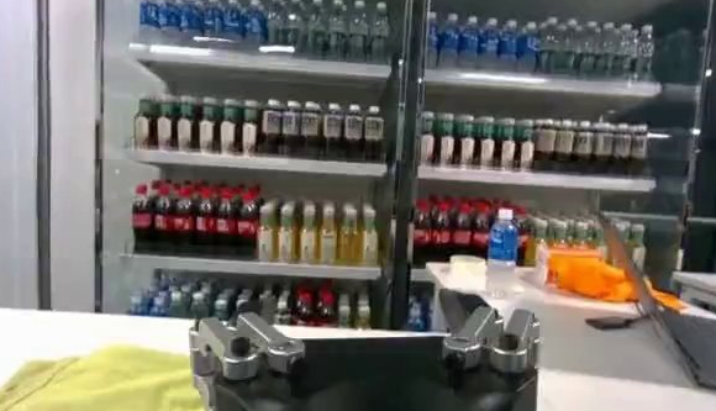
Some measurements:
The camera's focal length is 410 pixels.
The surface at (14, 203) lies at roughly 1.88 m from the camera.
The estimated depth of the surface at (536, 100) from the camera is 1.58 m.
The estimated distance from the surface at (133, 320) to the shirt at (88, 390) is 0.23 m.
The estimated distance from the surface at (162, 378) to the surface at (536, 100) is 1.55 m.
